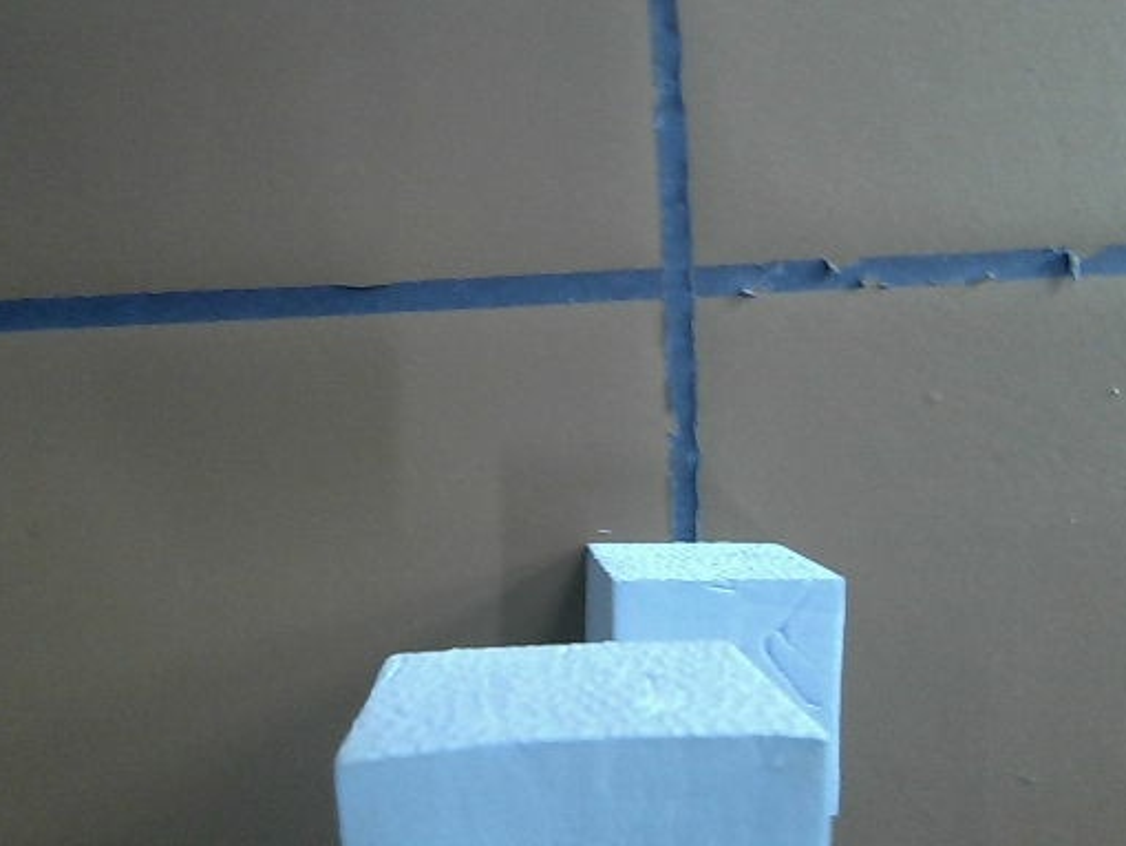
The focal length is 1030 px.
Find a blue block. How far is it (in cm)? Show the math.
Location: (566, 778)
Edges: (336, 779), (824, 779)
Span in pixels = 824 − 336 = 488 px
True span ≈ 6.6 cm
Depth = focal length × true span / span in pixels = 1030 × 6.6 / 488 = 13.9 cm
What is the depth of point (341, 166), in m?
0.312
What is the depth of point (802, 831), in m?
0.139
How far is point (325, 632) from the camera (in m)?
0.313
